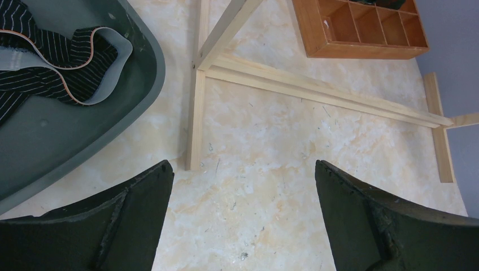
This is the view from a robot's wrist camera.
### Tool tip moves 7.7 centimeters along its heading. Still short of the striped underwear afterwards?
Yes.

### Tool tip moves 20 centimeters along its heading. Still short of the wooden compartment box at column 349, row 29 afterwards?
Yes.

### Tool tip moves 20 centimeters along its heading. Still short of the grey tray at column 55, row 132 afterwards?
No.

### The grey tray — left of the gripper or not?
Yes.

### Which way is the wooden compartment box from the fingertips, left or right, and how far in centimeters? Positive means right.
19.6

